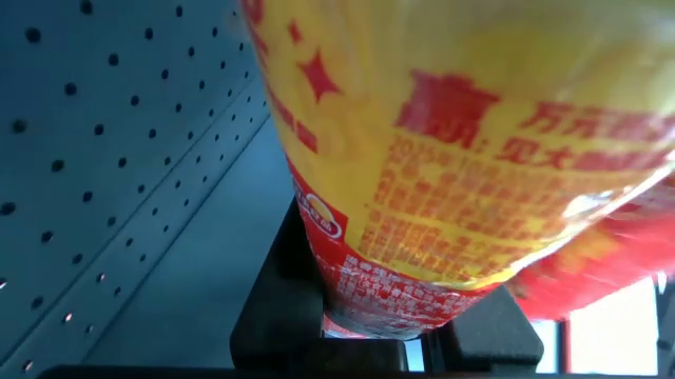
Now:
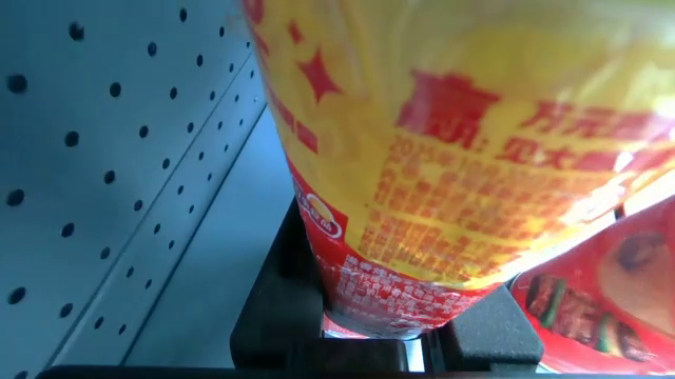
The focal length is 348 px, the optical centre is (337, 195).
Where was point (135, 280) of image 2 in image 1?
[157, 222]
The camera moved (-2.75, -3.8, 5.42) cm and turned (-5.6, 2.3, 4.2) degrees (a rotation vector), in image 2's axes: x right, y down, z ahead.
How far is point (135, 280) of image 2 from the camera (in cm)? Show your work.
Match in image 1: (157, 222)
Lens distortion: small
Corrected for the turn = (157, 222) rotated by (5.6, -2.3, -4.2) degrees = (141, 202)
Shift in y = 202 - 280 = -78 px
Pixels from centre = 202 - 195 = 7 px
Depth = (focal length * move down - pixels from centre * move ahead) / shift = (348 * (-3.8) - 7 * 5.42) / (-78) = (-1322.4 - 37.94) / (-78) = -1360.34 / (-78) = 17.4 cm
